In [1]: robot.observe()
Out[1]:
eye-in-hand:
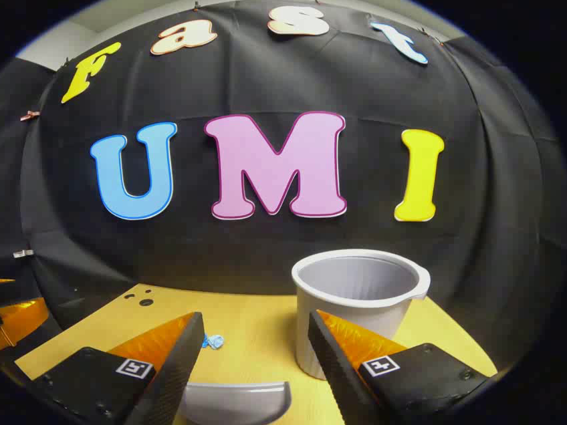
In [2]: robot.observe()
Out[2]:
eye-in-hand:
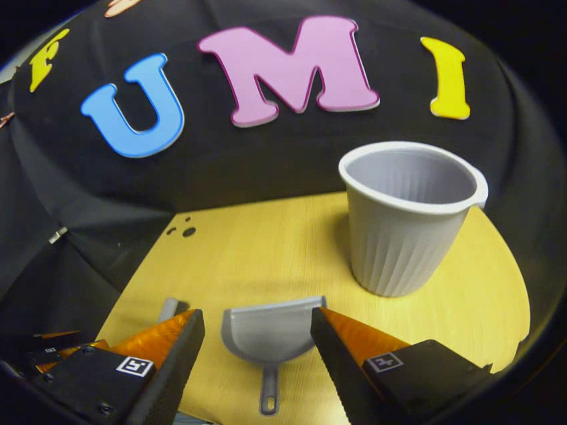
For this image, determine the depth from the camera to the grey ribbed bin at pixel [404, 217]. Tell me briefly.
Roughly 0.237 m from the viewpoint.
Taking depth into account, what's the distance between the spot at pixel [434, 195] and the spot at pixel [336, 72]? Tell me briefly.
Around 0.350 m, point to point.
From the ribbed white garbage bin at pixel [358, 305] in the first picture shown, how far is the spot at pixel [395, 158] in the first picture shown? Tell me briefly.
Best guess: 0.476 m.
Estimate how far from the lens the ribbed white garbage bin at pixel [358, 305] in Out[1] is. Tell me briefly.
Roughly 0.222 m.
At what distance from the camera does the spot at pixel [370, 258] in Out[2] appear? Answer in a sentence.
I'd say 0.324 m.
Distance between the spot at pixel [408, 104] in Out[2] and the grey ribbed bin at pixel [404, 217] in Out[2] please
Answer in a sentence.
It comes to 0.374 m.
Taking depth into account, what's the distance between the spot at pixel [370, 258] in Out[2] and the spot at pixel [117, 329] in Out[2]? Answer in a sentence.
It's about 0.576 m.
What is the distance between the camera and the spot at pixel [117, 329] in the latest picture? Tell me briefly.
Depth: 0.314 m.
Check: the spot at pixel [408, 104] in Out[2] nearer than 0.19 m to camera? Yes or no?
No
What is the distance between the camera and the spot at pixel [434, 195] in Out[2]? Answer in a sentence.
It's roughly 0.357 m from the lens.
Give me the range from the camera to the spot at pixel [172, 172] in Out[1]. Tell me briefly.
Maybe 0.545 m.
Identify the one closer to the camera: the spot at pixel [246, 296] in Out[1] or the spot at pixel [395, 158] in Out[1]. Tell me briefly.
Should be the spot at pixel [395, 158] in Out[1].
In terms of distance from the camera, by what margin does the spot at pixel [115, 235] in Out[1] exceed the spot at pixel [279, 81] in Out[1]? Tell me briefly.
Just about 0.090 m.
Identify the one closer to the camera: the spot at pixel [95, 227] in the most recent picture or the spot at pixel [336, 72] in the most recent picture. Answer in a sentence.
The spot at pixel [336, 72] in the most recent picture is nearer.
